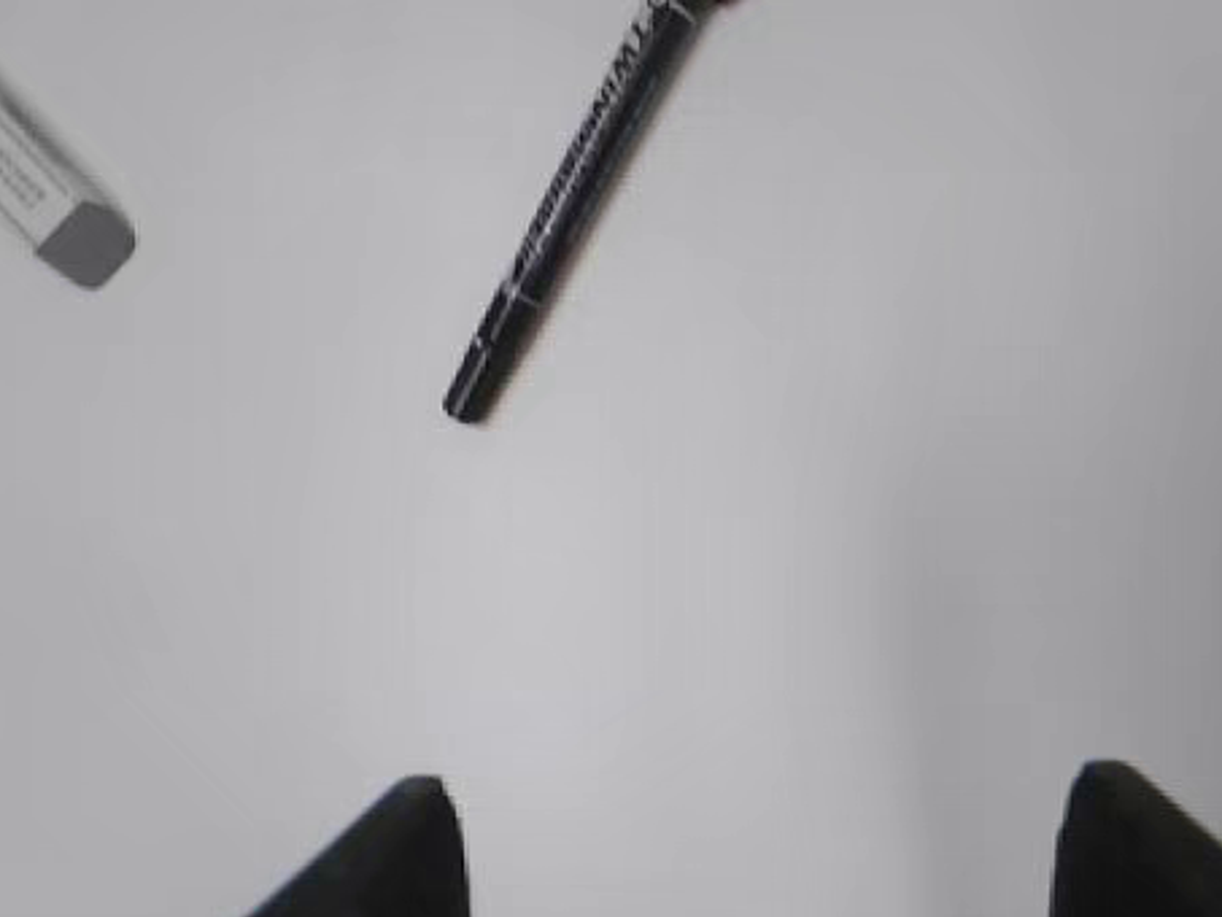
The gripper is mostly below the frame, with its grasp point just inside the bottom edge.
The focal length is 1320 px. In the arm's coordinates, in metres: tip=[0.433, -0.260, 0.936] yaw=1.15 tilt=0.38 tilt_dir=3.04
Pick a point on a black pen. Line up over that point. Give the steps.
Black pen: pixel (530, 284)
Spot straight below the gripper: (839, 669)
Offset right in the picture ~ -0.061 m
Offset up in the picture ~ 0.077 m
Picture right, in the arm's axes = (cos(yaw), sin(yaw)) = (cos(1.15), sin(1.15)) = (0.408, 0.913)
Picture up, in the arm's axes = (-sin(yaw), cos(yaw)) = (-0.913, 0.408)
Move = offset right * picture right + offset up * picture up = -0.061 * (0.408, 0.913) + 0.077 * (-0.913, 0.408) = (-0.095, -0.024) m
New position = tip + move = (0.433, -0.260) + (-0.095, -0.024) = (0.338, -0.284) m
Length of the move = sqrt((-0.095)**2 + (-0.024)**2) = 0.098 m
Lined up to begin with (within 0.02 m)? 0.098 >= 0.02, so no
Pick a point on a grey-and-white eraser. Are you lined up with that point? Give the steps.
Grey-and-white eraser: pixel (79, 230)
Spot straight below the gripper: (839, 669)
Offset right in the picture ~ -0.151 m
Offset up in the picture ~ 0.088 m
Picture right, in the arm's axes = (cos(yaw), sin(yaw)) = (cos(1.15), sin(1.15)) = (0.408, 0.913)
Picture up, in the arm's axes = (-sin(yaw), cos(yaw)) = (-0.913, 0.408)
Move = offset right * picture right + offset up * picture up = -0.151 * (0.408, 0.913) + 0.088 * (-0.913, 0.408) = (-0.142, -0.102) m
New position = tip + move = (0.433, -0.260) + (-0.142, -0.102) = (0.291, -0.362) m
Length of the move = sqrt((-0.142)**2 + (-0.102)**2) = 0.175 m
Lined up (within 0.02 m)? 0.175 >= 0.02, so no
